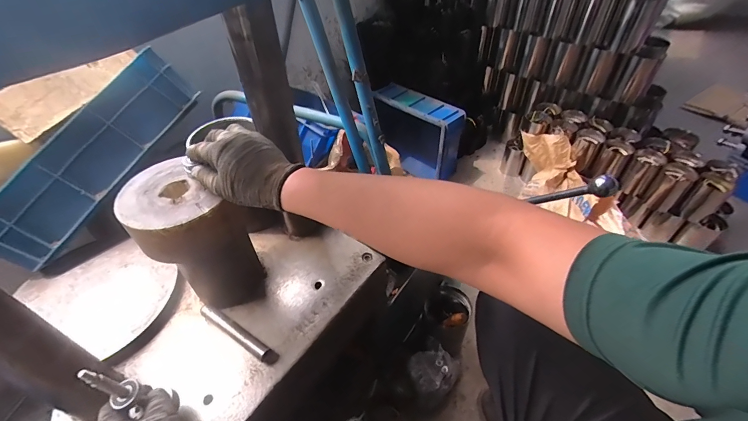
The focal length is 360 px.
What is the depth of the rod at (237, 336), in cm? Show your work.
Edges: (202, 306), (275, 362)
Real span ~ 14.2 cm
Span in the image = sqrt((275 - 202)**2 + (362 - 306)**2) = 92 px
Depth = focal length * real span / span in the image = 360 * 14.2 / 92 = 55.6 cm
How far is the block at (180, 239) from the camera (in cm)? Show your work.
Edges: (127, 182), (262, 296)
Real span ~ 27.1 cm
Span in the image = sqrt((262 - 127)**2 + (296 - 182)**2) = 177 px
Depth = focal length * real span / span in the image = 360 * 27.1 / 177 = 55.1 cm
